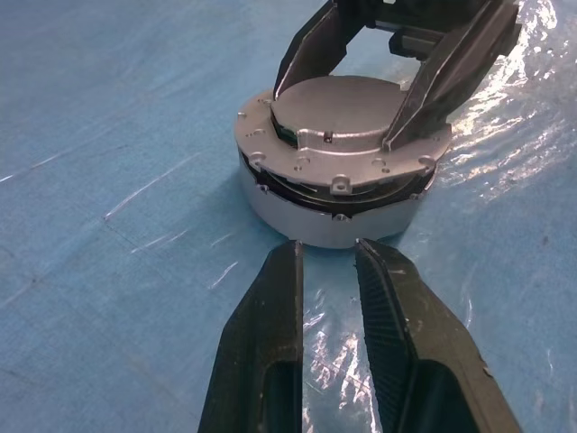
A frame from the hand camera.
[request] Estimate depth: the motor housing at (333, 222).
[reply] 14.3 centimeters.
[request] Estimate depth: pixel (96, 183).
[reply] 19.0 centimeters.
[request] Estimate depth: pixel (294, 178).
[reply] 13.0 centimeters.
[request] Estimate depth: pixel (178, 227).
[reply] 17.4 centimeters.
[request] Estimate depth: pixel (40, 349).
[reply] 13.7 centimeters.
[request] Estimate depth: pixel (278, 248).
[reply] 9.1 centimeters.
